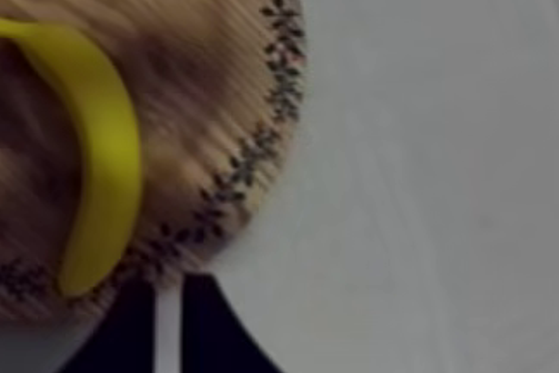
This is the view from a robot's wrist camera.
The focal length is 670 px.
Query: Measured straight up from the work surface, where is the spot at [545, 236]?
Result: roughly 0.0 inches
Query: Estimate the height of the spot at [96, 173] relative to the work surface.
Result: roughly 1.3 inches
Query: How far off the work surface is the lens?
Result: roughly 13.9 inches
